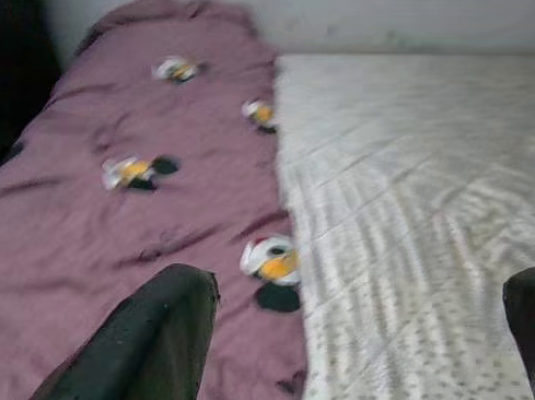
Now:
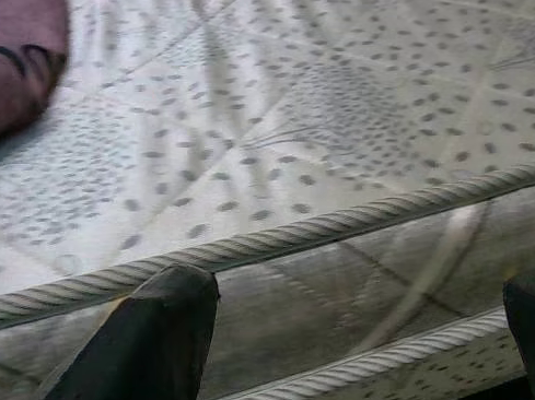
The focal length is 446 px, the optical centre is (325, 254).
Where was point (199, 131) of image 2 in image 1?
out of view
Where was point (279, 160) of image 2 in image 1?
out of view
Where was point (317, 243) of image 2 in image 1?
out of view
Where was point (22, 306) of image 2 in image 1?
out of view
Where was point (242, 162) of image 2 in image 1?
out of view
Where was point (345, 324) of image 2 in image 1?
out of view
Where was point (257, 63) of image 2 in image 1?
[422, 397]
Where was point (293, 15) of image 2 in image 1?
[444, 350]
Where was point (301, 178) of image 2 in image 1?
out of view
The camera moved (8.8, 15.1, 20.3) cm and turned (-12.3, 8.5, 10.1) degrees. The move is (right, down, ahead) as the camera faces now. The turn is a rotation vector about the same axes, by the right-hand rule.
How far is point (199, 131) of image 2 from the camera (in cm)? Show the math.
In image 1: out of view, so can't triangulate
Estimated depth: about 23.7 cm
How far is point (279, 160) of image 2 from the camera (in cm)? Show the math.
In image 1: out of view, so can't triangulate
Estimated depth: about 22.3 cm
